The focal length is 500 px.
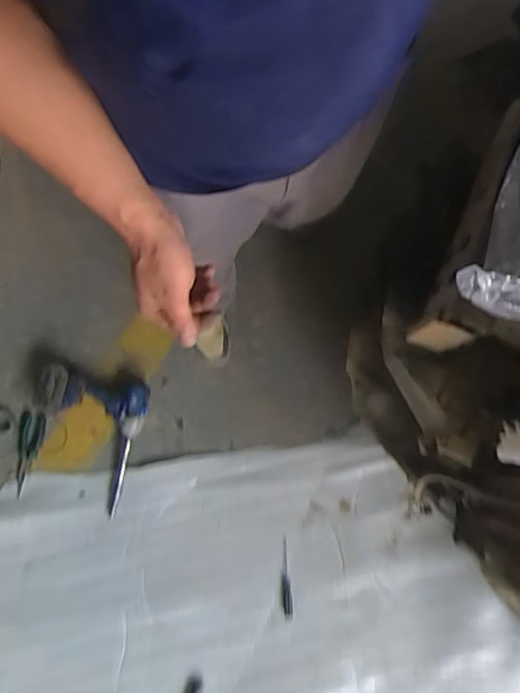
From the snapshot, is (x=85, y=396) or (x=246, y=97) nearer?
(x=246, y=97)

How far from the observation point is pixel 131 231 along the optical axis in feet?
1.446

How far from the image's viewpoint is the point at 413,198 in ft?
3.216

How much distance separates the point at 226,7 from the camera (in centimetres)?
24.1

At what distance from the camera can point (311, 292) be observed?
1284 millimetres

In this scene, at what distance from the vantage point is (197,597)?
3.727ft

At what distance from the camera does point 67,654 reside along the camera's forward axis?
1.143m

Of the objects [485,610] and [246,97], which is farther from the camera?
[485,610]

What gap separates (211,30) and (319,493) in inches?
43.34

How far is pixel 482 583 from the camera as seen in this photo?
1.143 metres

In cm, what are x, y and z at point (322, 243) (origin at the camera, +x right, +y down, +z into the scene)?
(16.0, -26.2, 127.8)

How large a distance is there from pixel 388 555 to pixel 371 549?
0.129ft

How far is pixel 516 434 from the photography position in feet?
2.193

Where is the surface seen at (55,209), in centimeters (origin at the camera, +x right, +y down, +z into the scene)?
(-62.6, -41.9, 153.8)

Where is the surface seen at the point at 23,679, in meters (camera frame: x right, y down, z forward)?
(-0.524, 0.740, 1.101)

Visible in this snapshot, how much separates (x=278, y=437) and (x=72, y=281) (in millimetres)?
731

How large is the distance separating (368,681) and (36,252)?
54.25 inches

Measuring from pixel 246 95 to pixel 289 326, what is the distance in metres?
0.997

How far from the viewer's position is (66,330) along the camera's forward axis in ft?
4.274

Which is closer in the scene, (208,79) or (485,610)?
(208,79)

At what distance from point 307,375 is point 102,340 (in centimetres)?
54.5
